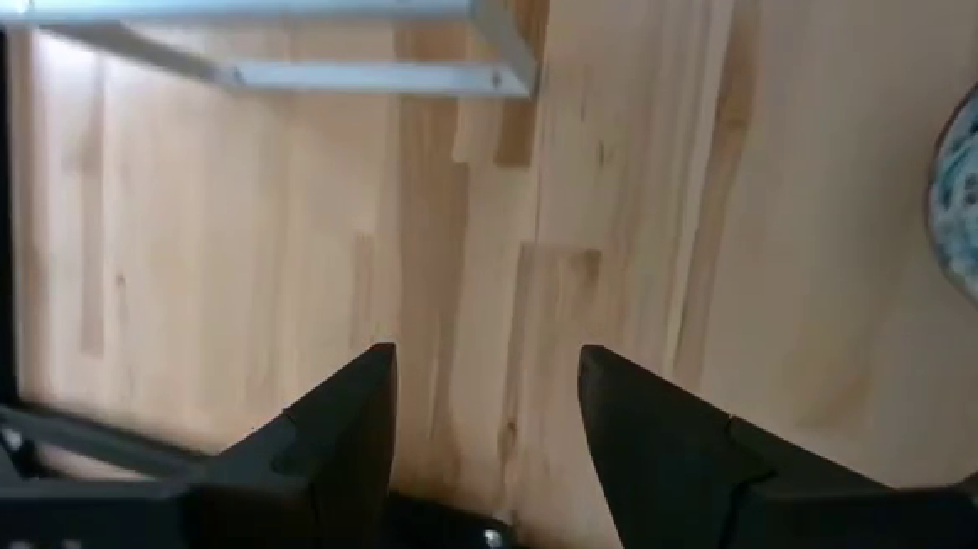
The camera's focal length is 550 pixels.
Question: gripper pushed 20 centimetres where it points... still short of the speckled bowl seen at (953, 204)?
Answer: No.

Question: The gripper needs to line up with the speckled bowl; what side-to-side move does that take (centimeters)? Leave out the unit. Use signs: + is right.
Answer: +19.1

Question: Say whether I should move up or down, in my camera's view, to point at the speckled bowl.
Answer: up

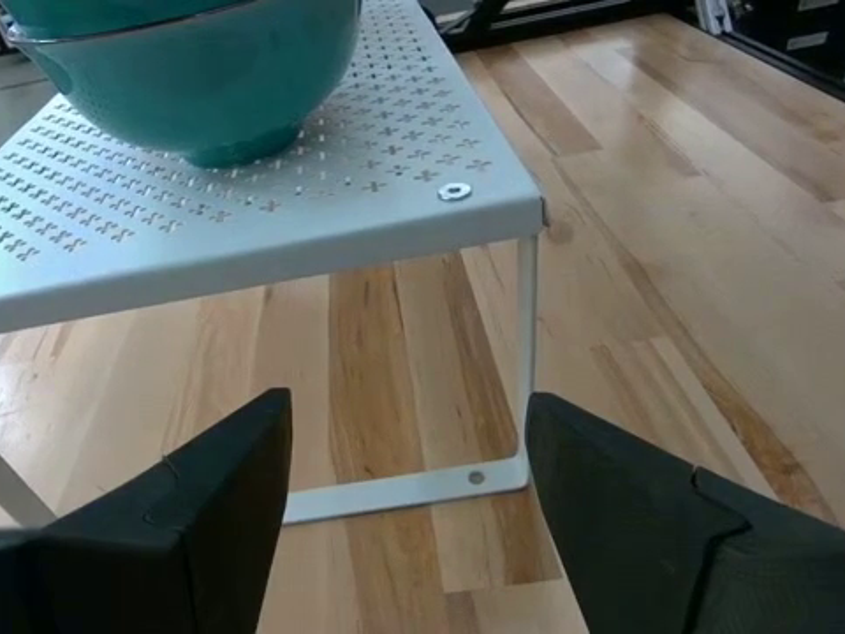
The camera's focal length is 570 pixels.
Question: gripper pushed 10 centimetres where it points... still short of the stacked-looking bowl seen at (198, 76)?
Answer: No.

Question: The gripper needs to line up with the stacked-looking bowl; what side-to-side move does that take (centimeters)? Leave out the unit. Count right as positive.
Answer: -5.7

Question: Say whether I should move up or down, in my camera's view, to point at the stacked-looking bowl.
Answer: up

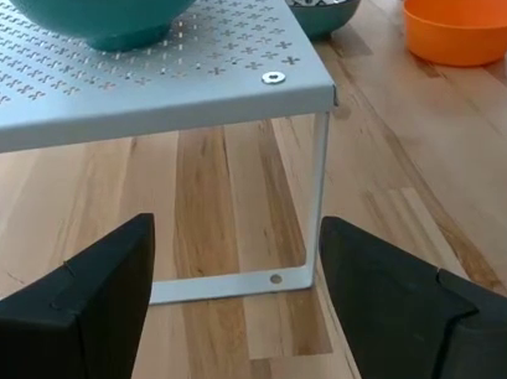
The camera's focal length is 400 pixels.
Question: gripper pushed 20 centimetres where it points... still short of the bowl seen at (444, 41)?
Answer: Yes.

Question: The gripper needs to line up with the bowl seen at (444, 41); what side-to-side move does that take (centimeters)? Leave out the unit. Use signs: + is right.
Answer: +21.9

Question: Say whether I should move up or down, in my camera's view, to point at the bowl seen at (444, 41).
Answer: up

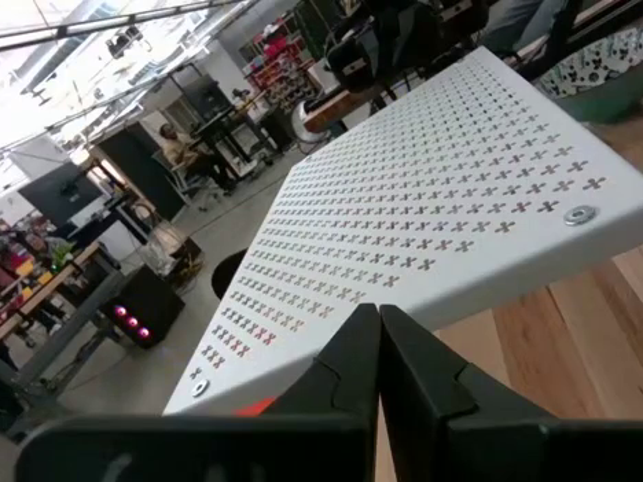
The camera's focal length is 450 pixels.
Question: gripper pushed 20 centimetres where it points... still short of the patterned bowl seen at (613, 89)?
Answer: Yes.

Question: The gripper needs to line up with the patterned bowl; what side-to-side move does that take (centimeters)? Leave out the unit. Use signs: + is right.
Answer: +22.8

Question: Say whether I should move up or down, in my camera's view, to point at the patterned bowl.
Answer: up

